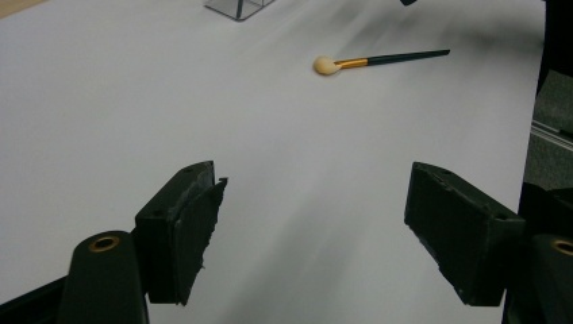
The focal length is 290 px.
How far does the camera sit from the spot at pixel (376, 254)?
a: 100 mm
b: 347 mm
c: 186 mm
c
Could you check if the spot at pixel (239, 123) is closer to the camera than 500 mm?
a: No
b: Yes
b
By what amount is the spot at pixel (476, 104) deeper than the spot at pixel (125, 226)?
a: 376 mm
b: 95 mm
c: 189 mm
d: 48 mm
b
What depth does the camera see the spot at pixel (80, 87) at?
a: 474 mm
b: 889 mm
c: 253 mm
c
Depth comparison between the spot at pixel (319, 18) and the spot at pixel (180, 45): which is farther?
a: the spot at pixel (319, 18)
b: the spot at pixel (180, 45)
a
